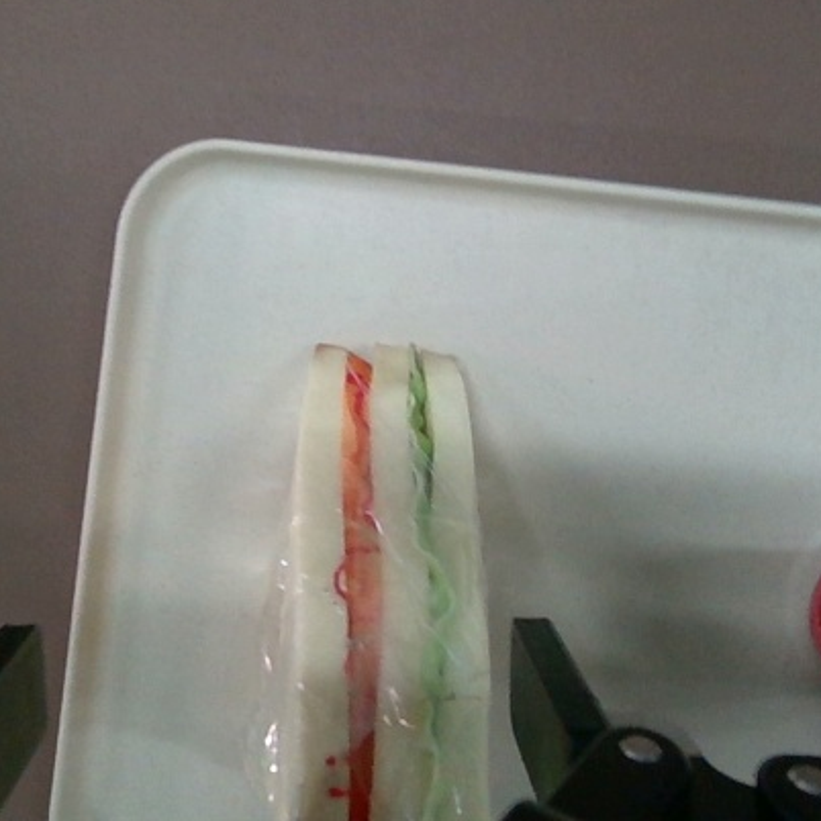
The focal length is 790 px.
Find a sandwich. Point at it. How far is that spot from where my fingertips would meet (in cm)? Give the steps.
Where the fingertips would meet: pixel (272, 596), depth ≈ 16.3 cm
Sandwich: pixel (389, 599), depth ≈ 18.7 cm
Ahead = object depth − fingertip depth = 18.7 − 16.3 = 2.4 cm
Right of the fingertips ≈ 2.6 cm
Down from the fingertips ≈ 0.8 cm
Total distance = √(ahead² + right² + down²) = √(2.4² + 2.6² + 0.8²) = 3.6 cm
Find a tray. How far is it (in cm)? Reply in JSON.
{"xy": [654, 372], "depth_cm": 24.6}
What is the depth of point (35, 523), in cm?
28.2
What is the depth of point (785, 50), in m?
0.239
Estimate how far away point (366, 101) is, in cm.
25.8
